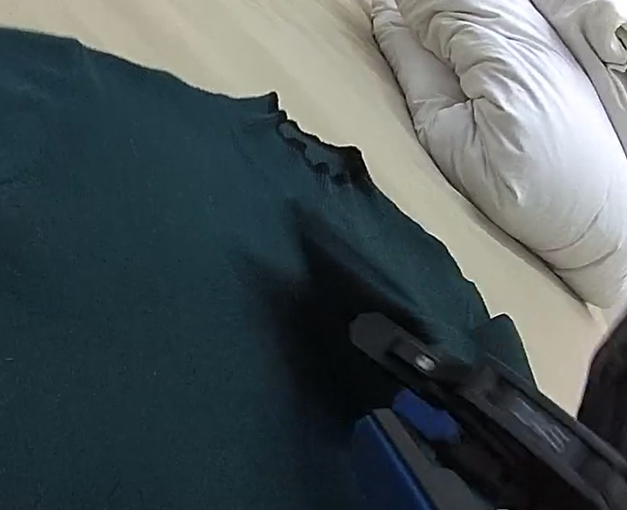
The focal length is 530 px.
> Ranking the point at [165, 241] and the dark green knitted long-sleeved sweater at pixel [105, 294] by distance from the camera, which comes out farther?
the point at [165, 241]
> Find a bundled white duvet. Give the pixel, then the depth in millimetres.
[525, 97], 623 millimeters
